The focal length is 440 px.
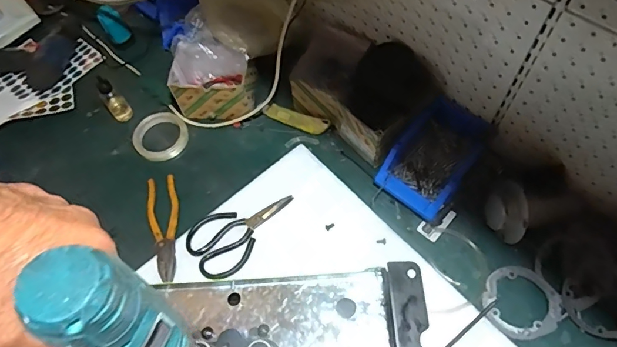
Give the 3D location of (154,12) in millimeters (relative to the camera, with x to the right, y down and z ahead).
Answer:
(-339, -356, 977)

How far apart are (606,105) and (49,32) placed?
1.019m

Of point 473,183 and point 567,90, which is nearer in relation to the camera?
point 567,90

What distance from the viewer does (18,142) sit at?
84.9cm

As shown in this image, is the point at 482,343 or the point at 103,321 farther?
the point at 482,343

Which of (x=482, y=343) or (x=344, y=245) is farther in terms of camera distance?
(x=344, y=245)

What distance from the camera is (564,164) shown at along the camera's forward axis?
675 mm

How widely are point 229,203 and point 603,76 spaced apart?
1.865 feet

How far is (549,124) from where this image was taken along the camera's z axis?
0.649 meters

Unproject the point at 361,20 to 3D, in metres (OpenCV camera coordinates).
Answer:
(0.095, -0.272, 0.789)

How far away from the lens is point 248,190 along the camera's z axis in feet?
2.530

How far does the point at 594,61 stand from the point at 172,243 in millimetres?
649

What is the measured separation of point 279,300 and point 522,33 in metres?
0.458

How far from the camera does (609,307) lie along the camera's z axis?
2.020 ft

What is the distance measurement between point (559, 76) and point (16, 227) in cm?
61.6

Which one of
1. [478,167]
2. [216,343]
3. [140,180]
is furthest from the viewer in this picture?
[140,180]

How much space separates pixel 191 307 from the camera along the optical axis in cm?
44.0

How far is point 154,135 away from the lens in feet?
2.745

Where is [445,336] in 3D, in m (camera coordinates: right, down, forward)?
(0.198, 0.236, 0.640)

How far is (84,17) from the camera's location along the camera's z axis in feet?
3.340

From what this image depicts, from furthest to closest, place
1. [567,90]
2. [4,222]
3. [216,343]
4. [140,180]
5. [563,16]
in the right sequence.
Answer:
1. [140,180]
2. [567,90]
3. [563,16]
4. [216,343]
5. [4,222]

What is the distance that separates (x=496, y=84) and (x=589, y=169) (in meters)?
0.185

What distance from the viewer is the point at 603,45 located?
511 millimetres
